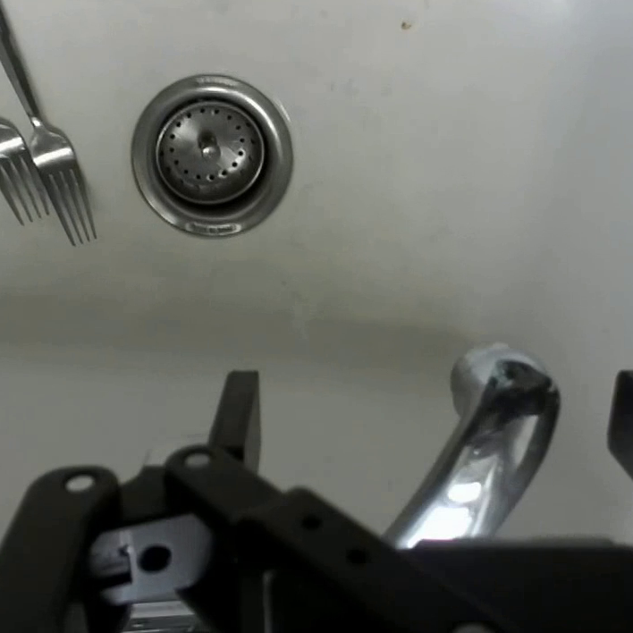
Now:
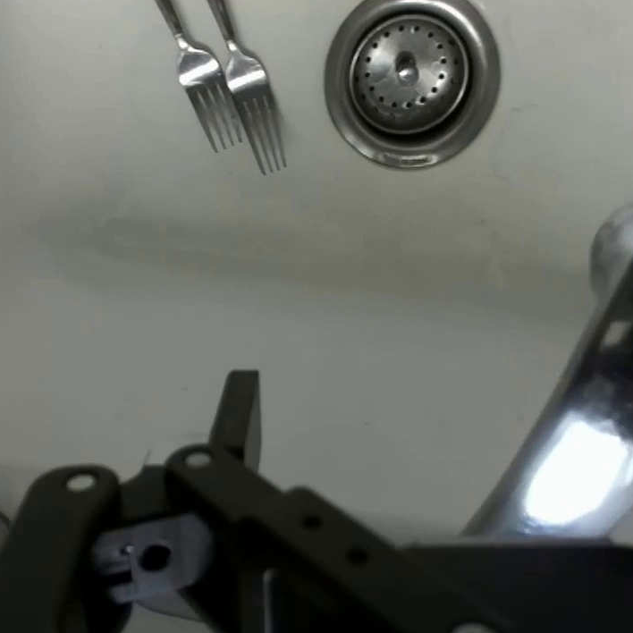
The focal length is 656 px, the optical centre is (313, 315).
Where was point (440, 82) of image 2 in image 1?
[239, 158]
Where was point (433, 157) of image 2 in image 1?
[237, 226]
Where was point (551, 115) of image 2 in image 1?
[337, 191]
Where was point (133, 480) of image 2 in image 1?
on the gripper
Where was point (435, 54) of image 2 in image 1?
[234, 134]
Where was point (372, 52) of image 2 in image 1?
[176, 130]
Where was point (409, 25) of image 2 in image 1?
[210, 109]
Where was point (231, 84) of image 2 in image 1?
[36, 159]
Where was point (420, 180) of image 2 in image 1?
[226, 247]
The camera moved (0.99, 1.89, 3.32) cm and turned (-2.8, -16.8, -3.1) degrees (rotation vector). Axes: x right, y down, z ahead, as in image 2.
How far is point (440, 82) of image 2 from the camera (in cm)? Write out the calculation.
Same point in image 1: (239, 158)
Lens distortion: small
With the camera's turn undone = (239, 158) rotated by (2.8, 16.8, 3.1) degrees = (443, 123)
Parallax in y = 123 − 82 = 41 px
Pixels from centre = 123 − 315 = -192 px
Depth = (focal length × move down − pixels from centre × move ahead) / parallax = (656 × 1.89 − (-192) × 3.32) / 41 = (1239.84 − (-637.44)) / 41 = 1877.28 / 41 = 45.8 cm
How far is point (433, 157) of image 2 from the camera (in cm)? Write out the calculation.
Same point in image 1: (237, 226)
Lens distortion: small
With the camera's turn undone = (237, 226) rotated by (2.8, 16.8, 3.1) degrees = (437, 193)
Parallax in y = 193 − 157 = 36 px
Pixels from centre = 193 − 315 = -122 px
Depth = (focal length × move down − pixels from centre × move ahead) / parallax = (656 × 1.89 − (-122) × 3.32) / 36 = (1239.84 − (-405.04)) / 36 = 1644.88 / 36 = 45.7 cm
